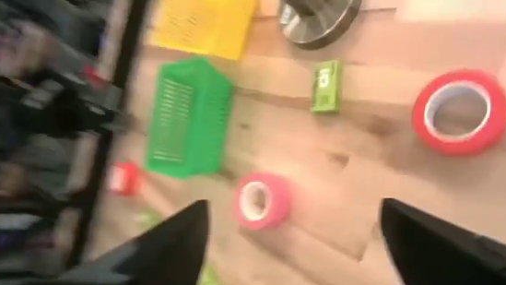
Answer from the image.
<question>Relative to the red tape roll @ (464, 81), does the gripper go away from or toward it when sliding slightly left in the camera's view?</question>
<answer>away from</answer>
<question>When the red tape roll is dragged toward the photo's centre, which side of it trails, right or left?</question>
<answer>right</answer>
